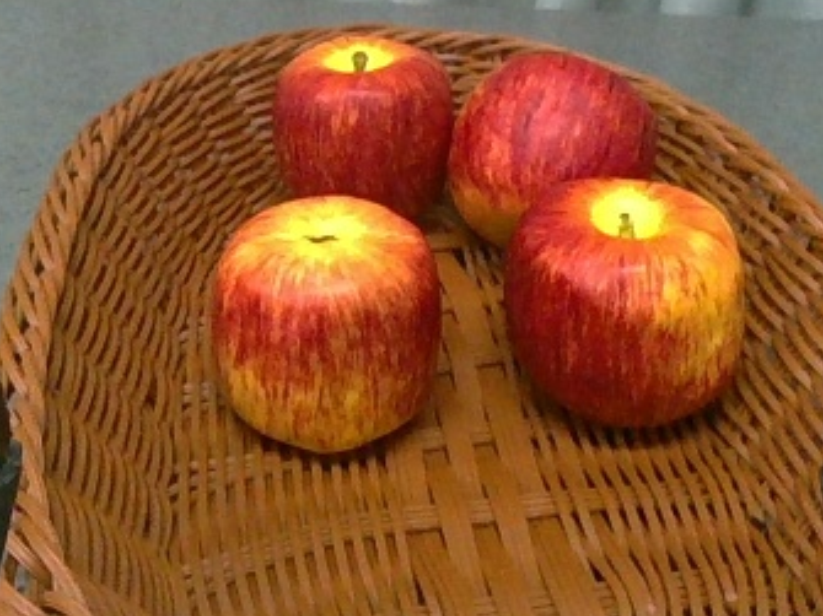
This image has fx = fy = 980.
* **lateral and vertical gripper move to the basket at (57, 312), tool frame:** left: 7.6 cm, down: 9.0 cm
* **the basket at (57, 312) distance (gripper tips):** 17.4 cm
